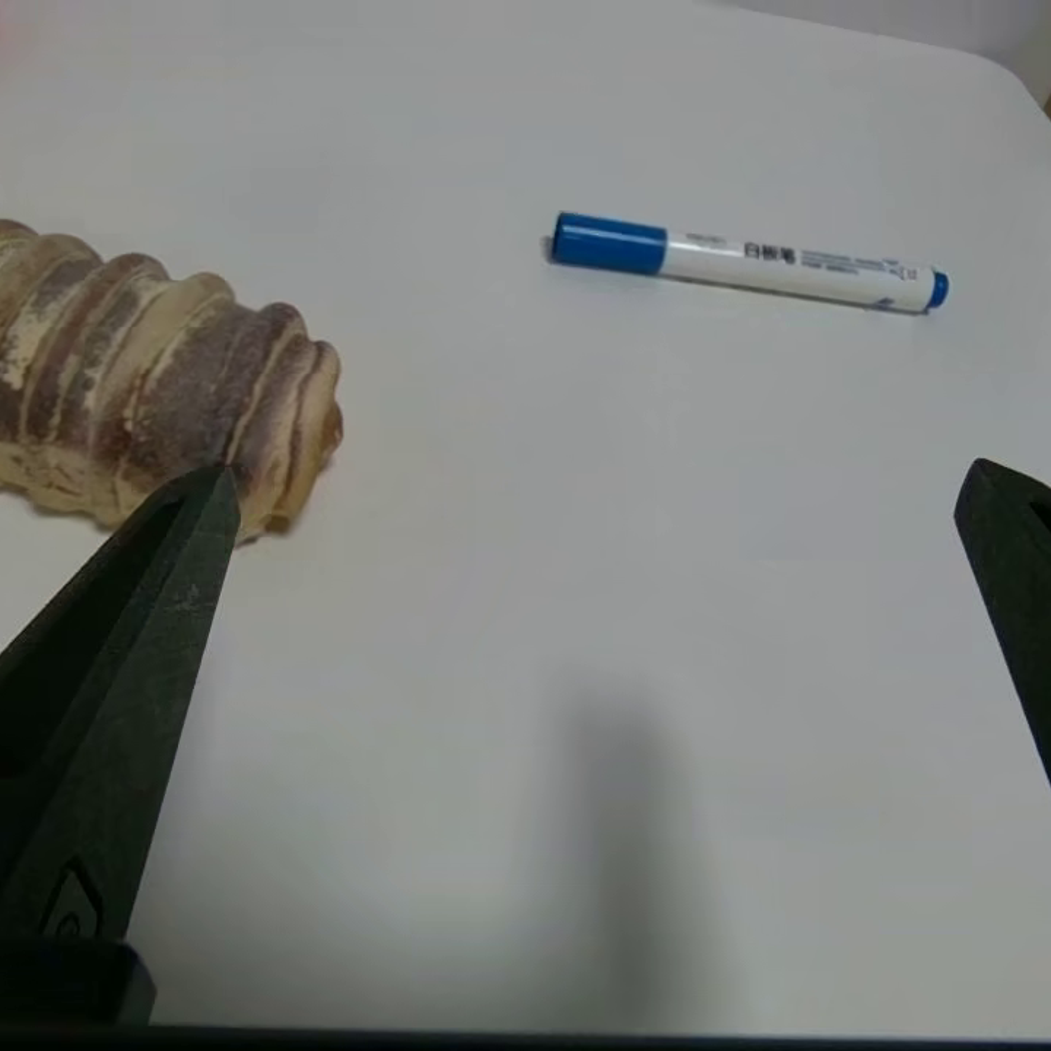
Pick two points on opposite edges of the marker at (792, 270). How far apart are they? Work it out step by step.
Actual size ≈ 15.2 cm
Edge pixels: (552, 236), (948, 293)
Size in pixels = √((948 − 552)² + (293 − 236)²) = 400 px
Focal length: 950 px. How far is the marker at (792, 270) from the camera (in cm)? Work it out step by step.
Depth = focal length × actual size / size in pixels = 950 × 15.2 / 400 = 36.1 cm
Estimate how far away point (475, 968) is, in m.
0.174
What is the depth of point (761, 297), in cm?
35.1
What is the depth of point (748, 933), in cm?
18.7
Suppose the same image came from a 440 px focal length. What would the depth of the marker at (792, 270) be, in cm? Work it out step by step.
Depth = focal length × actual size / size in pixels = 440 × 15.2 / 400 = 16.7 cm
